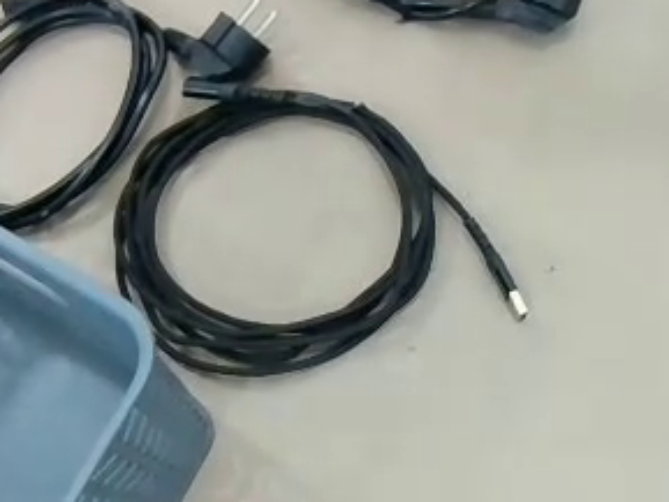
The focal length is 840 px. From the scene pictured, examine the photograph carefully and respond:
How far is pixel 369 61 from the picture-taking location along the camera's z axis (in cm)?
47.5

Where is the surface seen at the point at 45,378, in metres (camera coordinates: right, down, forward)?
(-0.152, 0.065, 0.420)

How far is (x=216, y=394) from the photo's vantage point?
409 mm

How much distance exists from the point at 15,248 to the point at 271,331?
14.0 centimetres

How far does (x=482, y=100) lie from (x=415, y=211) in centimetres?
8.2

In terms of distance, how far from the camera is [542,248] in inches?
16.51

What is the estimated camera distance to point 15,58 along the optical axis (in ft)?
1.673

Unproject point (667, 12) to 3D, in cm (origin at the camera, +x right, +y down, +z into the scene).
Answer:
(20.0, -14.8, 46.9)

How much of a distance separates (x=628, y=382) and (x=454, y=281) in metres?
0.100

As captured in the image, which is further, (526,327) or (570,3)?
(570,3)

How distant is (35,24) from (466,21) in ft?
0.886

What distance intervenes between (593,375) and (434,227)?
4.25 inches

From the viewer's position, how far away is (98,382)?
0.415 meters

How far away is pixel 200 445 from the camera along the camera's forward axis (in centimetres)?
38.0

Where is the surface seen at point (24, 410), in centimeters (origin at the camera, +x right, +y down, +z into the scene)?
(-16.4, 8.1, 41.5)

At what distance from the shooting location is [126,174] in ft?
1.526

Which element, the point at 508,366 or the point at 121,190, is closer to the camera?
the point at 508,366

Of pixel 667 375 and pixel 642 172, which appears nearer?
pixel 667 375

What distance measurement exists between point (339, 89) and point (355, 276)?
0.376 feet

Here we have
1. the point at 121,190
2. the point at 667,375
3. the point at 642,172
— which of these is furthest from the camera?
the point at 121,190

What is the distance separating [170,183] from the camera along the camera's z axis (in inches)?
18.06

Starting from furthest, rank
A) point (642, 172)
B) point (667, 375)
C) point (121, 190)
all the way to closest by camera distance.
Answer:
point (121, 190)
point (642, 172)
point (667, 375)

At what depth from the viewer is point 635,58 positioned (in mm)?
458
